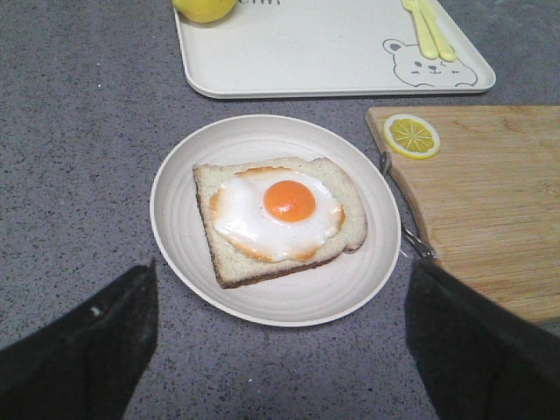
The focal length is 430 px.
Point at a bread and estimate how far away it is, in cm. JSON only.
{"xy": [236, 270], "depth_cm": 30.7}
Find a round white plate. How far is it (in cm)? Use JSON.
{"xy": [319, 295], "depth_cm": 32.0}
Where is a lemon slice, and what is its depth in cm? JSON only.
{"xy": [413, 137], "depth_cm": 42.8}
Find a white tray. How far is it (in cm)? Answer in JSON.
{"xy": [275, 48], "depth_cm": 50.1}
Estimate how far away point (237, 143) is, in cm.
38.9
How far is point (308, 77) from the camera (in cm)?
48.0
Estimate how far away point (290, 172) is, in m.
0.361
